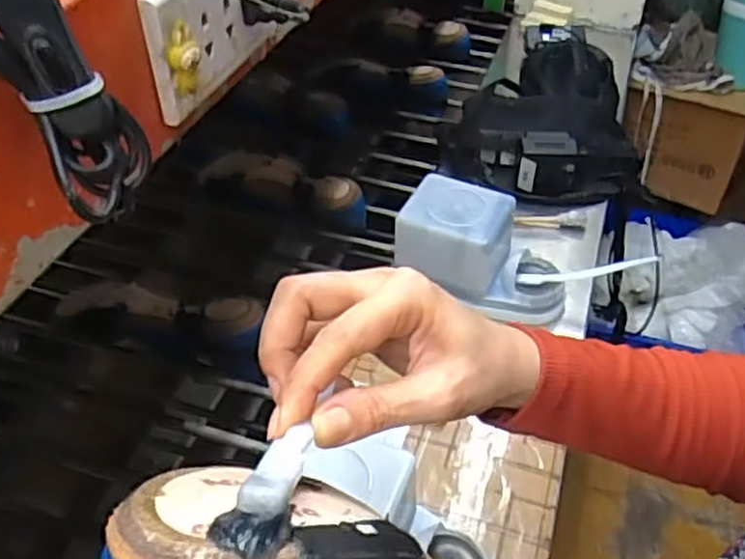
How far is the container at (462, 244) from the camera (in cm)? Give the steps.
Opposite edges: (395, 218), (509, 253)
True span ≈ 13.3 cm
Span in the image = √((509 - 395)² + (253 - 218)²) = 119 px
Focal length ≈ 730 px
Depth = focal length × true span / span in the image = 730 × 13.3 / 119 = 81.6 cm
